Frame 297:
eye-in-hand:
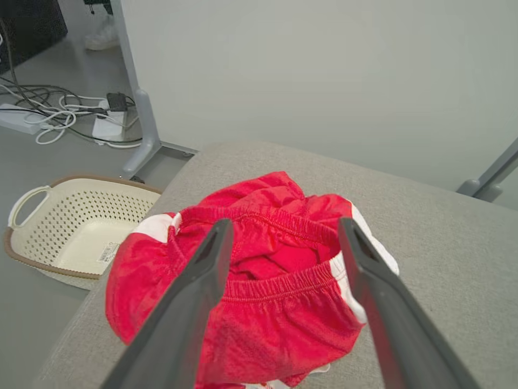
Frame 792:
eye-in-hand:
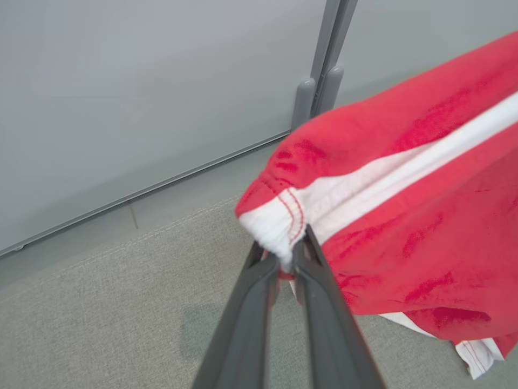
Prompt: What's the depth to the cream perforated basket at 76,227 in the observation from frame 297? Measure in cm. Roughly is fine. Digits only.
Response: 70

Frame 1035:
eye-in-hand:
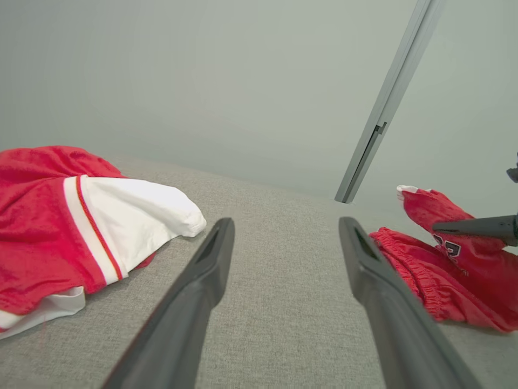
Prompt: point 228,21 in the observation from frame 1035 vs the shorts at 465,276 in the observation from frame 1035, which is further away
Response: point 228,21 in the observation from frame 1035

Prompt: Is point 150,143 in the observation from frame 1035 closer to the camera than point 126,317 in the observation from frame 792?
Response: no

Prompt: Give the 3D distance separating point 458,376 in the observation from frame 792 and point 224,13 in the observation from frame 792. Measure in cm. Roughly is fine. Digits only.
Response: 48

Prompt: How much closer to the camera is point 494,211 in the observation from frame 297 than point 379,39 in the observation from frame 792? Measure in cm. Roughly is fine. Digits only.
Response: 7

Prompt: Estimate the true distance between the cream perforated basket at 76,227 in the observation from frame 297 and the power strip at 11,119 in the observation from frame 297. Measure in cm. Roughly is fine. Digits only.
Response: 67

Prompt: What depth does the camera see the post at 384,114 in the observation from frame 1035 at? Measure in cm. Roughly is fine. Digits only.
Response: 68

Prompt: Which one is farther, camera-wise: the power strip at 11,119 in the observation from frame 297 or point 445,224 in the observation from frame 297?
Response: power strip at 11,119 in the observation from frame 297

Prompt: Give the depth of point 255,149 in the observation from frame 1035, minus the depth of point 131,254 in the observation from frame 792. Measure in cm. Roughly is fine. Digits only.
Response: 41

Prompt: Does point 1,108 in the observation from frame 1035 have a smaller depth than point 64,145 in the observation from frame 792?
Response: no

